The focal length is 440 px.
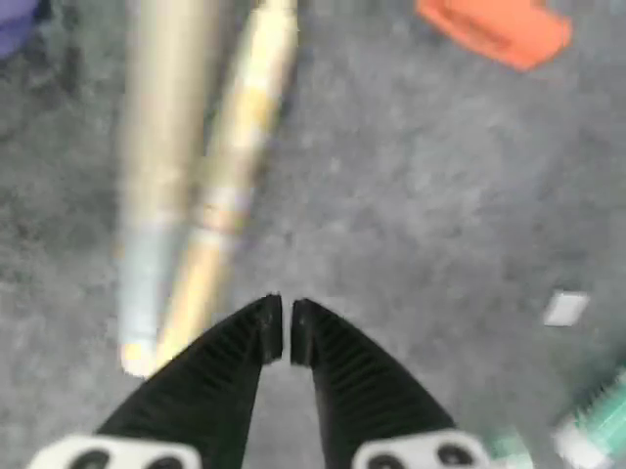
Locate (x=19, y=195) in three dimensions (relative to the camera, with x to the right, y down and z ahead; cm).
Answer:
(-9.5, -1.1, 14.7)

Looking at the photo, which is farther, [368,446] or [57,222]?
[57,222]

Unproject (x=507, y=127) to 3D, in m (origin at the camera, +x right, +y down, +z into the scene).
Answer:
(0.064, -0.033, 0.144)

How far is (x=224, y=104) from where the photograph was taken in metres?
0.138

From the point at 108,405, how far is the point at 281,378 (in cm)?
7.3

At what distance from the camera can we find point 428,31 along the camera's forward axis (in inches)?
5.17

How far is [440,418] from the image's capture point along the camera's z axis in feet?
0.284

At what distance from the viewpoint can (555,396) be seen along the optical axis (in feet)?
0.630

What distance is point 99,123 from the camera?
13.9 centimetres

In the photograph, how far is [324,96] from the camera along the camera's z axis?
0.451 feet

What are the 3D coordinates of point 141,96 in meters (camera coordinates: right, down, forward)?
(-0.050, -0.040, 0.134)

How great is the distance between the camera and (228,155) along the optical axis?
0.467 ft

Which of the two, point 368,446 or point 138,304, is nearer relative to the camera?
point 368,446

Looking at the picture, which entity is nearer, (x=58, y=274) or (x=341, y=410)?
(x=341, y=410)

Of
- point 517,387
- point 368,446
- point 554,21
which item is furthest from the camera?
point 517,387

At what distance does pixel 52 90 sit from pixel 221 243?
2.72 inches

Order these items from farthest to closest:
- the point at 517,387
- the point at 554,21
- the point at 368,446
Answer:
the point at 517,387 → the point at 554,21 → the point at 368,446

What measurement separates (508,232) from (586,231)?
0.094 ft

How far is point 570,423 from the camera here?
0.185 metres

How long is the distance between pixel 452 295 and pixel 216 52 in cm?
11.9

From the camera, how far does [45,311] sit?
165 millimetres

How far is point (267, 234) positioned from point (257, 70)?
55 millimetres

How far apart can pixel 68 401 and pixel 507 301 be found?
0.180 metres
